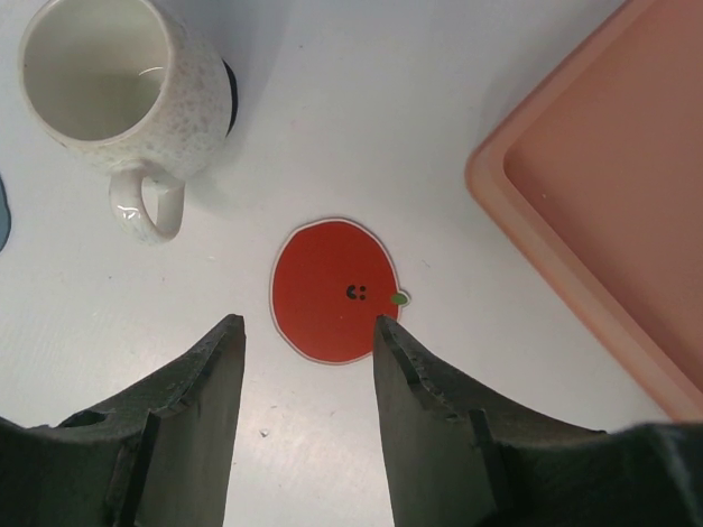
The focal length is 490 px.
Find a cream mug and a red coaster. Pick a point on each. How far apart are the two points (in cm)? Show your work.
Cream mug: at (127, 81), depth ≈ 29.4 cm
Red coaster: at (335, 285), depth ≈ 29.7 cm
Gap across the image ≈ 17.9 cm
Depth gap = 29.7 − 29.4 = 0.3 cm
Total distance = √(gap across the image² + depth gap²) = √(17.9² + 0.3²) = 17.9 cm
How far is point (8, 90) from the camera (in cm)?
32.4
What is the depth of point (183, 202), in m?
0.283
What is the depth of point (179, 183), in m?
0.276
